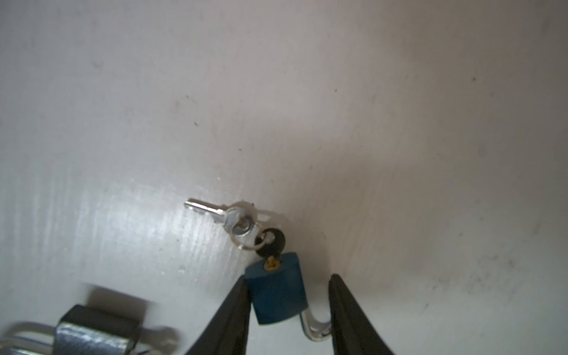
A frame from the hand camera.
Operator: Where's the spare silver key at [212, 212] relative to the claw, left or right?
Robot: Left
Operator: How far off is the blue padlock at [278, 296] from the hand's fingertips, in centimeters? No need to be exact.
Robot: 1 cm
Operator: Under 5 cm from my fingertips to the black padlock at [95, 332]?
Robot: No
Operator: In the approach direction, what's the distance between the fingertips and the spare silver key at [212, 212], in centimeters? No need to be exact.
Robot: 1 cm
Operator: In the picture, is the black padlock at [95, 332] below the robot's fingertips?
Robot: Yes
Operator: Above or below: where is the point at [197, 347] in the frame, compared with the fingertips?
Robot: Below
